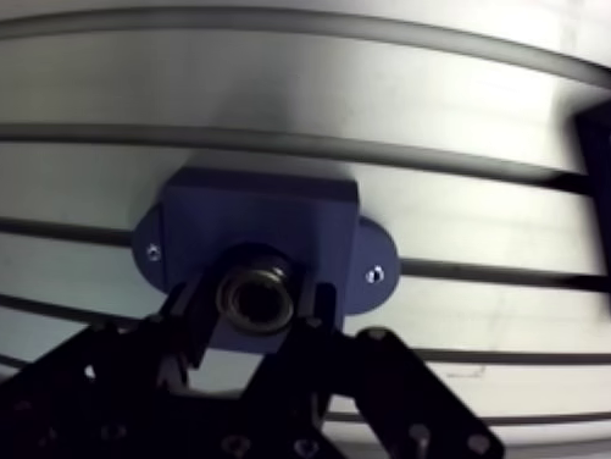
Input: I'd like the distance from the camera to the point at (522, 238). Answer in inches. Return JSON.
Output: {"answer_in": 7.7}
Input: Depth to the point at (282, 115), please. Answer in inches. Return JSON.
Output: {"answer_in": 7.1}
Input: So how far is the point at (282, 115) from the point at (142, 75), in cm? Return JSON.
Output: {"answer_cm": 6.2}
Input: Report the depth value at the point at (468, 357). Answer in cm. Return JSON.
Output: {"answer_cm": 23.0}
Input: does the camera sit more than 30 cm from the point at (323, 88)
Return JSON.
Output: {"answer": false}
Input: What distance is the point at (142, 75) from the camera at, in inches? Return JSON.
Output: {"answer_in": 7.0}
